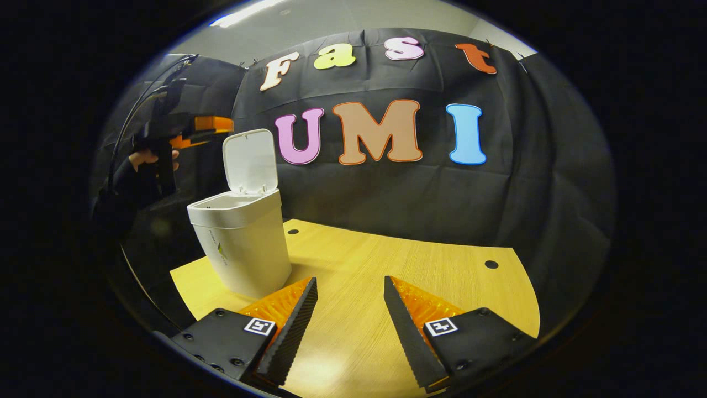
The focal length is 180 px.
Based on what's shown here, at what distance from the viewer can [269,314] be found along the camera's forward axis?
0.087m

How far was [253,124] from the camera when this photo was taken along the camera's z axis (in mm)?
782

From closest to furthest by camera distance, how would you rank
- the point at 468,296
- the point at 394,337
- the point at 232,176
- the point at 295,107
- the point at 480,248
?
the point at 394,337
the point at 468,296
the point at 232,176
the point at 480,248
the point at 295,107

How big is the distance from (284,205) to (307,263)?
19.67 inches

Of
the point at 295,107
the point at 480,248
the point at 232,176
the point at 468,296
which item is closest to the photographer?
the point at 468,296

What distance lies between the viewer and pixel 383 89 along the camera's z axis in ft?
1.825

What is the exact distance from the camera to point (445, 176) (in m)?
0.594

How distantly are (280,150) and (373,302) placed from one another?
2.781ft

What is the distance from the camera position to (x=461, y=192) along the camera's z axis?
58.8 cm

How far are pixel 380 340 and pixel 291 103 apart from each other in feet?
3.488

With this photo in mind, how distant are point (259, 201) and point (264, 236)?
0.086 meters

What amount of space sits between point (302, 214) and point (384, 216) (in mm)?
415

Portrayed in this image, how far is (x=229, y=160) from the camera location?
0.411m

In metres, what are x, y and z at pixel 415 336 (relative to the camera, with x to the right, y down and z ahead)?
(0.033, 0.067, 0.066)

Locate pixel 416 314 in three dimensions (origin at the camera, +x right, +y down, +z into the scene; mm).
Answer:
(40, 65, 87)

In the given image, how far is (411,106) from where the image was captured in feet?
1.786

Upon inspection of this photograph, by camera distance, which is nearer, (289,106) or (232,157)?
(232,157)

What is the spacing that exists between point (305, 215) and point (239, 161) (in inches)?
20.93

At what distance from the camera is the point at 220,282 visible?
42.3cm

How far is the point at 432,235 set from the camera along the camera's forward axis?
0.691 metres

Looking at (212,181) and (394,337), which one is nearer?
(394,337)

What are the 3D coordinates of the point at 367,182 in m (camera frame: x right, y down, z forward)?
(0.080, -0.156, 0.723)

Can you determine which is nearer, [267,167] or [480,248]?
[267,167]
